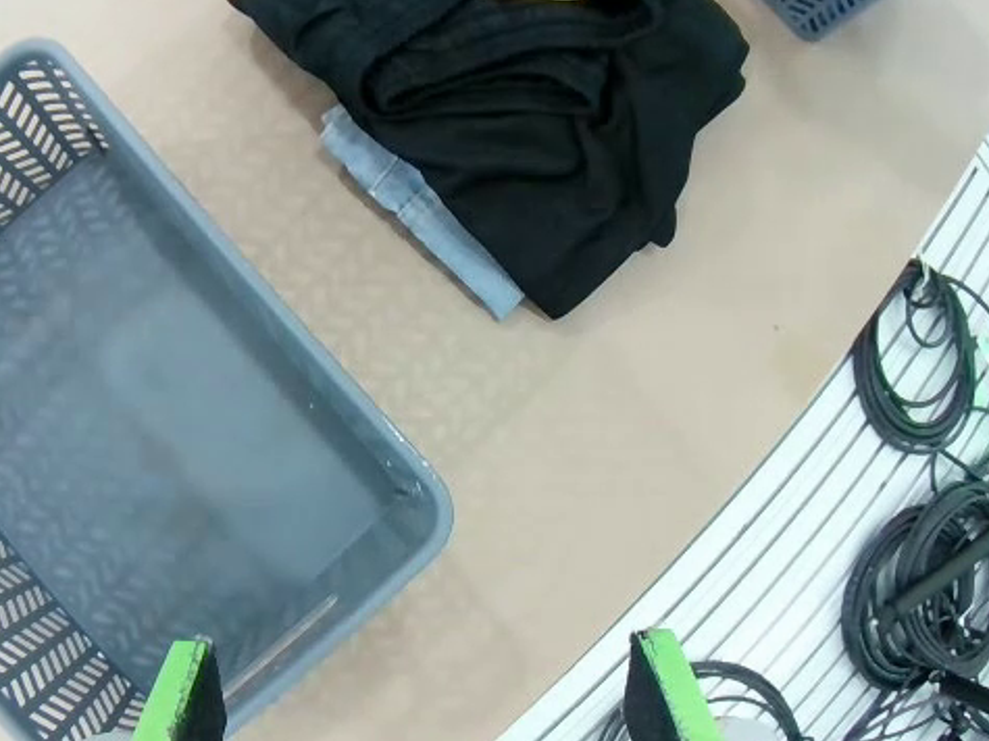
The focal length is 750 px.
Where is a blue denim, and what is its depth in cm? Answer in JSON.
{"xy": [382, 173], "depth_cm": 40.5}
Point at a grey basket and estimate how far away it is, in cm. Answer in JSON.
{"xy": [100, 454], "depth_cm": 41.1}
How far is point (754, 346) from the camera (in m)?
0.449
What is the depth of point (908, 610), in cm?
55.0
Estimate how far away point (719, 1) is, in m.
0.454
